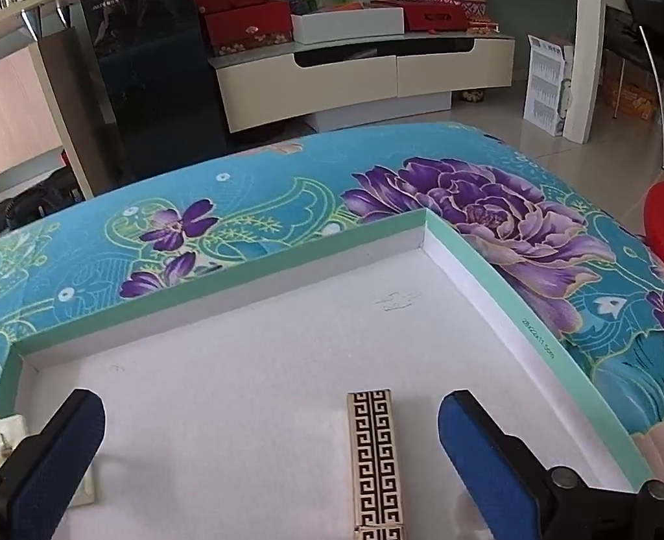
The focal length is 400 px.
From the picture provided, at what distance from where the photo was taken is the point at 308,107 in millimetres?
1284

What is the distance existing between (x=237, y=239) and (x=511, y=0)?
85.58 inches

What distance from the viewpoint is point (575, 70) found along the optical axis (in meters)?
1.221

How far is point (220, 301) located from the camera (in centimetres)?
23.3

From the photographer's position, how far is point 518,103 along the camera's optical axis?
5.518 feet

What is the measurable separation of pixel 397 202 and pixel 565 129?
1.548 metres

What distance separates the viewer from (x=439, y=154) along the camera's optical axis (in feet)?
1.212

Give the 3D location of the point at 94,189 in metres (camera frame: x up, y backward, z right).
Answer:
(0.219, -0.894, -0.614)

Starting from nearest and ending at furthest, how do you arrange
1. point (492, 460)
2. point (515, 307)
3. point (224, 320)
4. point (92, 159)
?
point (492, 460), point (515, 307), point (224, 320), point (92, 159)

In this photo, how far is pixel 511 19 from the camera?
165.7 centimetres

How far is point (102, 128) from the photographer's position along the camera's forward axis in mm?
1171

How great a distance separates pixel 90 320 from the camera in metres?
0.205

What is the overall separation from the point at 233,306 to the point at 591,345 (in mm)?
222

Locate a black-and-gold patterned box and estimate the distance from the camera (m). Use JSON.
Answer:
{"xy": [379, 472], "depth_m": 0.147}

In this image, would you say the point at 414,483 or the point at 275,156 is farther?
the point at 275,156

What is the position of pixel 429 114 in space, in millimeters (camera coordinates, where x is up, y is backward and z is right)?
(644, -1547, 425)

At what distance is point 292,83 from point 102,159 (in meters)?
0.665

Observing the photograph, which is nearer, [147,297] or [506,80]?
[147,297]
